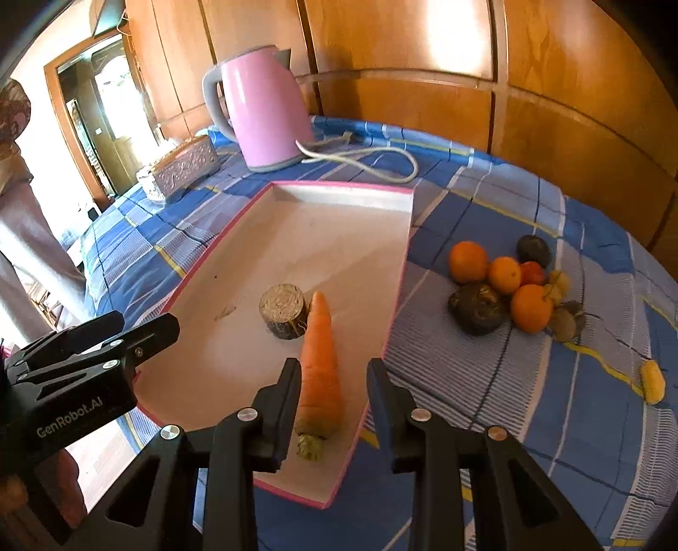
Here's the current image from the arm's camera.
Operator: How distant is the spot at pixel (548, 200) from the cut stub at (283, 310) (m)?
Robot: 0.394m.
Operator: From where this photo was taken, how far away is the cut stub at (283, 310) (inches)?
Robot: 7.3in.
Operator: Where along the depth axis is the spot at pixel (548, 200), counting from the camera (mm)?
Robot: 267mm.
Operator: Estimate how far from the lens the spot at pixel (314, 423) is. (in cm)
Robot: 13.3cm.
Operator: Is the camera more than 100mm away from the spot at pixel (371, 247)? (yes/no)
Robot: Yes.
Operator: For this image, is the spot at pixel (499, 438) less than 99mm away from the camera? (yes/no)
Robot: Yes.
